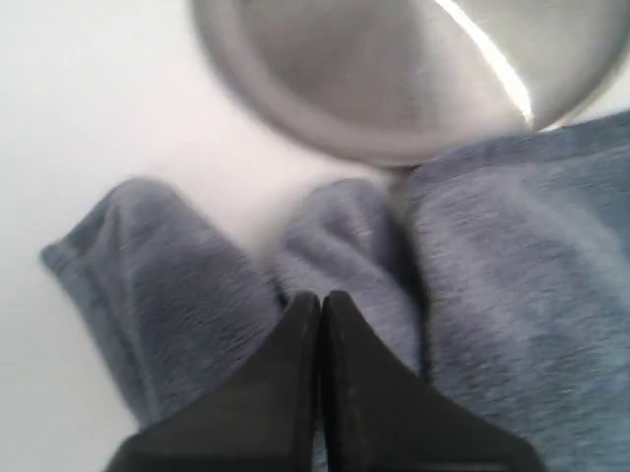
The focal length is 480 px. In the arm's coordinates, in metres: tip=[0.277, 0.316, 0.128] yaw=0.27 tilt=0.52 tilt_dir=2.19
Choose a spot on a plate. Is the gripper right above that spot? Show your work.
Plate: pixel (394, 69)
Where the gripper would land: (360, 316)
Offset right in the picture ≈ 0.017 m
Offset up in the picture ≈ 0.136 m
Picture right, in the arm's axes = (cos(yaw), sin(yaw)) = (cos(0.27), sin(0.27)) = (0.964, 0.267)
Picture up, in the arm's axes = (-sin(yaw), cos(yaw)) = (-0.267, 0.964)
Move = offset right * picture right + offset up * picture up = 0.017 * (0.964, 0.267) + 0.136 * (-0.267, 0.964) = (-0.020, 0.136) m
Target = tip + move = (0.277, 0.316) + (-0.020, 0.136) = (0.257, 0.452) m
Distance to move = sqrt((-0.020)^2 + 0.136^2) = 0.137 m
Lined up (within 0.02 m)? 0.137 >= 0.02, so no
